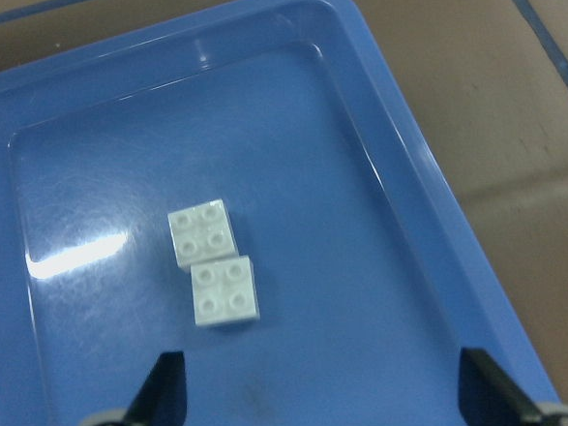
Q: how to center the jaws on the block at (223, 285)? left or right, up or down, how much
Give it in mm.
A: Shift 46 mm to the left and 5 mm up.
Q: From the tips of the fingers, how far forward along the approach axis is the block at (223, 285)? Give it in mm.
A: 79 mm or so.
